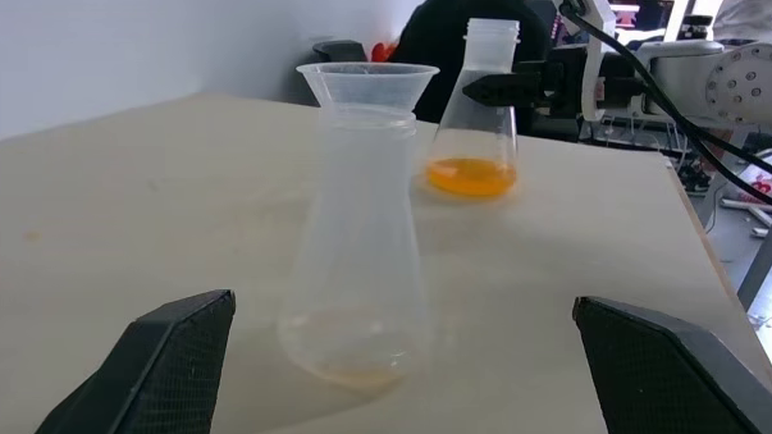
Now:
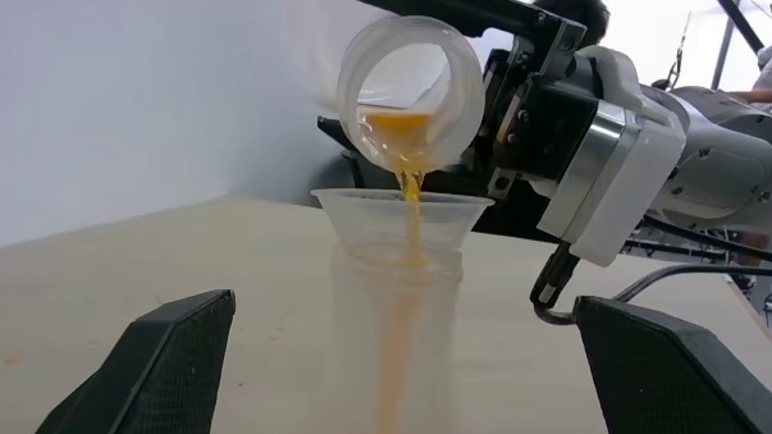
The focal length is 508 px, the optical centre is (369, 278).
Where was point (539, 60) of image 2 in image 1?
out of view
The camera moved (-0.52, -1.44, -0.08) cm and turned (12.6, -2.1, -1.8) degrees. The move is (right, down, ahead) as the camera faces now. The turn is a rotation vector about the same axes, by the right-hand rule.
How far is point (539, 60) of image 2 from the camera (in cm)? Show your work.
In image 1: out of view, so can't triangulate
Estimated depth ≈ 19.2 cm
